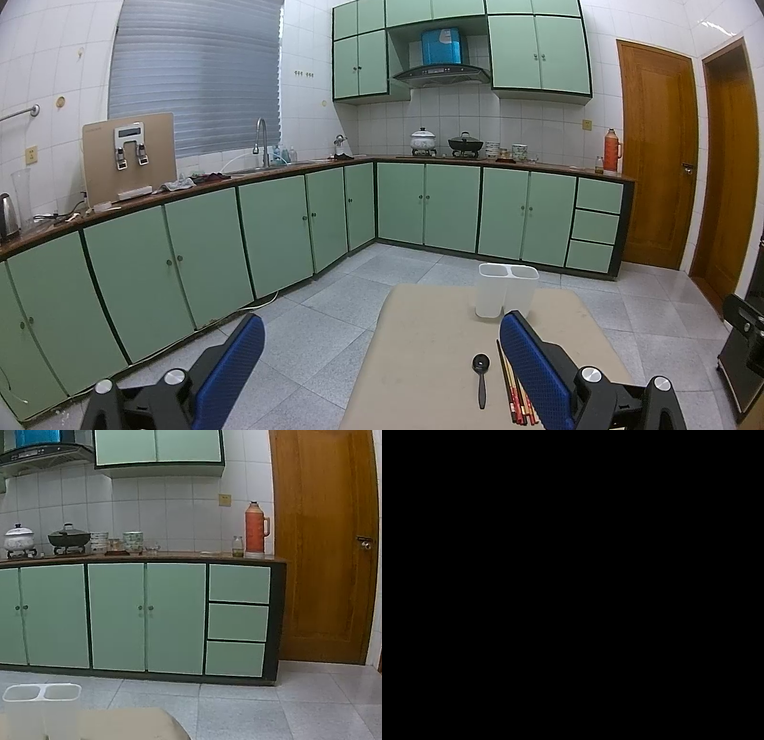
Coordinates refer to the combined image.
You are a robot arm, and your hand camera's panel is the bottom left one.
Operator: Based on this photo, what's the distance between the point at <362, 612> and the white two-compartment utensil holder seen at <43, 717>?
A. 1.4 m B. 8.9 m C. 2.6 m D. 4.8 m
Robot: C. 2.6 m
Operator: Is the white two-compartment utensil holder seen at <43, 717> or the point at <193, 609> the nearer one?
A. the point at <193, 609> B. the white two-compartment utensil holder seen at <43, 717>
Robot: B. the white two-compartment utensil holder seen at <43, 717>
Operator: Roughly how far is the point at <213, 492> from the point at <193, 609> in the actual scene?
A. 0.5 m B. 0.9 m C. 0.3 m D. 1.6 m
Robot: B. 0.9 m
Operator: Depth of the point at <21, 482> from the viewer?
A. 2.6 m B. 0.5 m C. 1.5 m D. 0.9 m
Robot: A. 2.6 m
Operator: Which is nearer to us in this shot, the point at <346, 572> or the point at <72, 623>?
A. the point at <72, 623> B. the point at <346, 572>
Robot: A. the point at <72, 623>
Operator: Looking at this photo, what's the depth of the point at <213, 492>?
A. 2.6 m B. 11.6 m C. 5.5 m
Robot: A. 2.6 m
Operator: What is the depth value of the point at <7, 453>?
A. 0.4 m B. 0.7 m C. 1.2 m D. 2.1 m
Robot: D. 2.1 m
